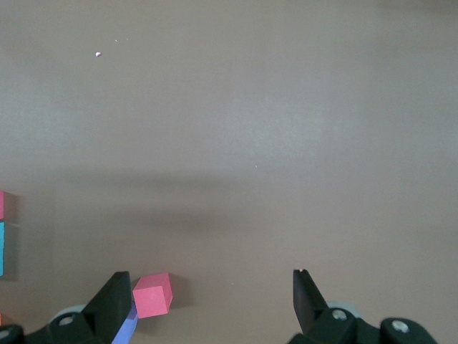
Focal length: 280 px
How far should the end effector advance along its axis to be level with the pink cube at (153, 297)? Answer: approximately 0.351 m
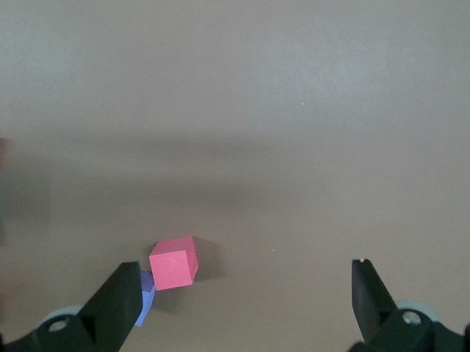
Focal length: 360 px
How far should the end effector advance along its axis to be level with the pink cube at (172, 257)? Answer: approximately 0.380 m
